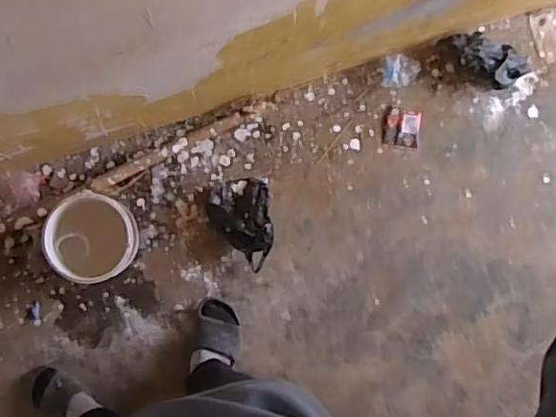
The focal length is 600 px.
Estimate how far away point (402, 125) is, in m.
1.475
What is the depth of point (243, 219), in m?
1.342
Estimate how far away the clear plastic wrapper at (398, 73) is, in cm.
146.4
